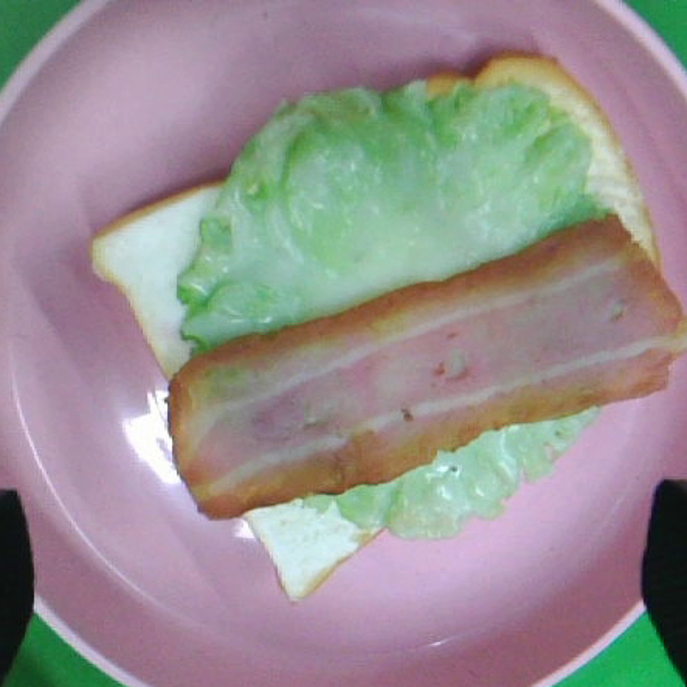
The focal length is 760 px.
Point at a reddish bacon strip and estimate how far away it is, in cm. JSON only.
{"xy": [346, 399], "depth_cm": 19.2}
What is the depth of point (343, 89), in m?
0.19
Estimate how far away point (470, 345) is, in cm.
19.4
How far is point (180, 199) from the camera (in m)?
0.19
